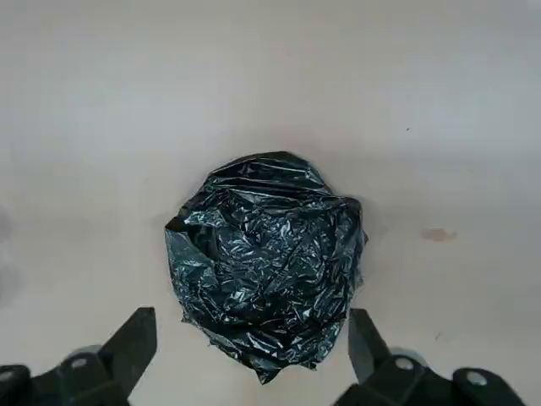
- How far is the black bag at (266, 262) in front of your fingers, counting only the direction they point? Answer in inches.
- approximately 16.1 in
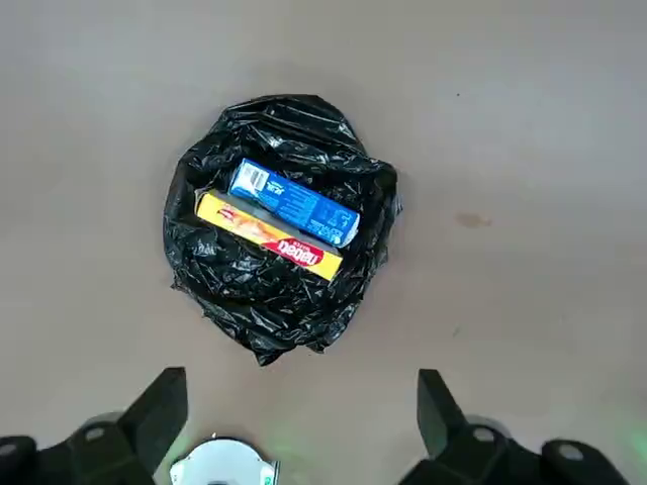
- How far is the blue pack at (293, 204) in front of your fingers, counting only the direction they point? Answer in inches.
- approximately 15.2 in
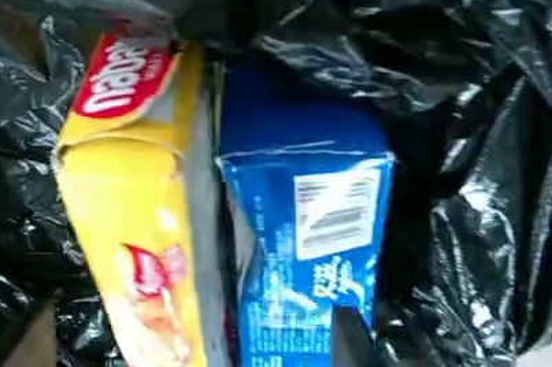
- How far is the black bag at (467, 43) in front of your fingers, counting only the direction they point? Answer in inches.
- approximately 0.4 in
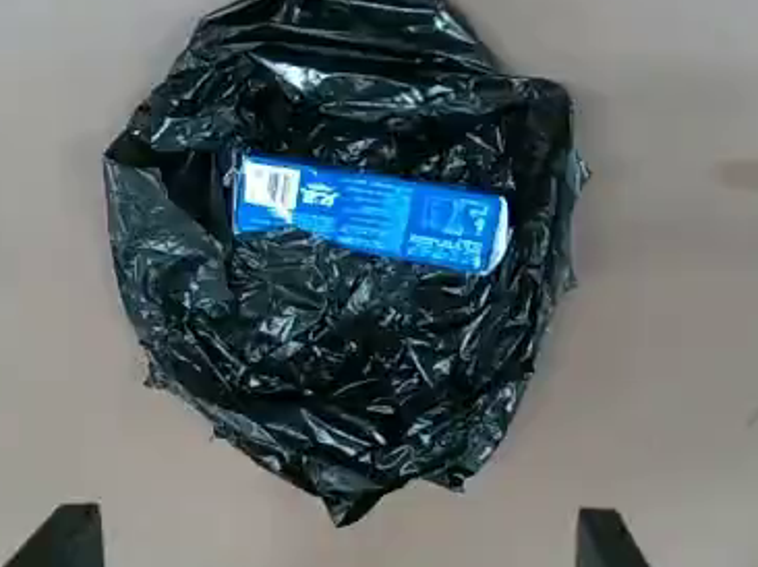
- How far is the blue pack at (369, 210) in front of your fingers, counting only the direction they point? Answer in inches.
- approximately 15.1 in
